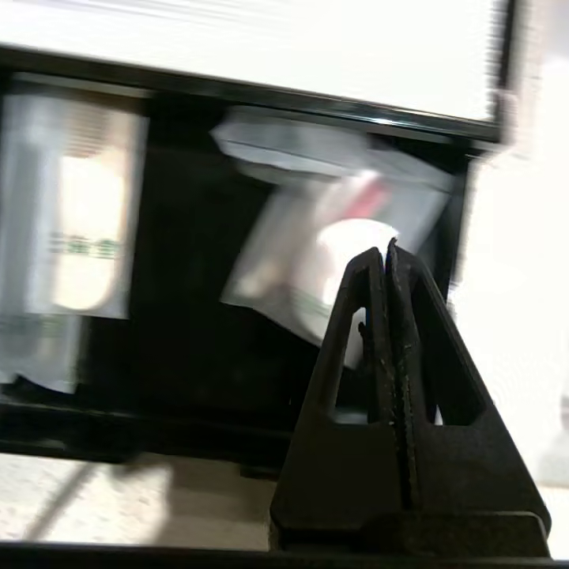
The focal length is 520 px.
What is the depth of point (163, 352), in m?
0.239
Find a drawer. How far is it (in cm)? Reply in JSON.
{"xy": [195, 370], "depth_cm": 24.1}
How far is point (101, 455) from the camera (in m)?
0.209
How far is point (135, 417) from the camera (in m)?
0.238
